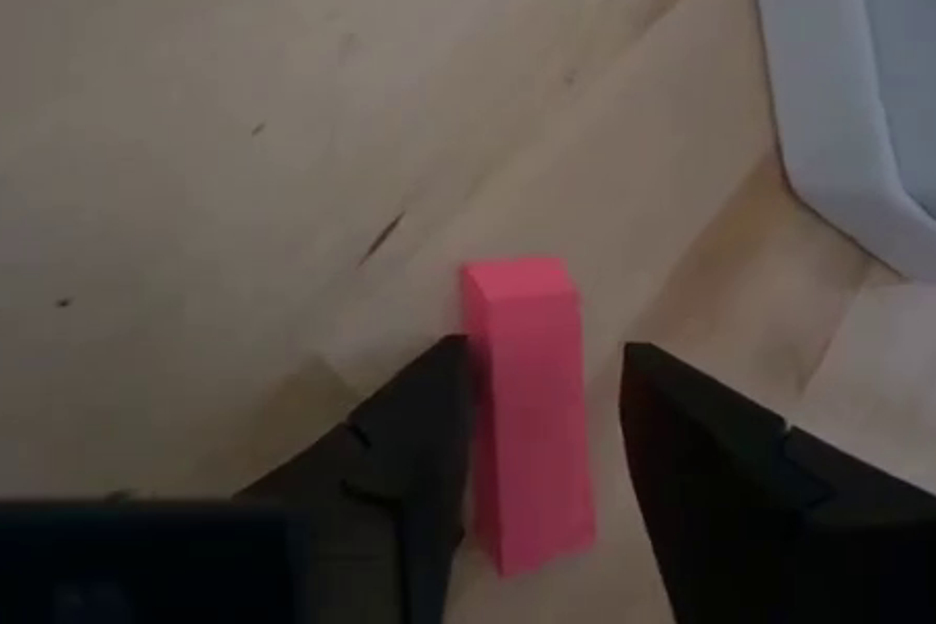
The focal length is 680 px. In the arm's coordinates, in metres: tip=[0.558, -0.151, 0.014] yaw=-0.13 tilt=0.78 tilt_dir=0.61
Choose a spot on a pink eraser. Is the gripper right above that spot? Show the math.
Pink eraser: pixel (518, 292)
Spot straight below the gripper: (548, 372)
Offset right in the image ≈ -0.006 m
Offset up in the image ≈ 0.013 m
Image right, in the arm's axes = (cos(yaw), sin(yaw)) = (cos(-0.13), sin(-0.13)) = (0.992, -0.130)
Image up, in the arm's axes = (-sin(yaw), cos(yaw)) = (0.130, 0.992)
Move = offset right × image right + offset up × image up = -0.006 × (0.992, -0.130) + 0.013 × (0.130, 0.992) = (-0.004, 0.014) m
Target = tip + move = (0.558, -0.151) + (-0.004, 0.014) = (0.554, -0.137) m
Distance to move = √((-0.004)² + 0.014²) = 0.015 m
Lined up (within 0.02 m)? 0.015 < 0.02, so yes
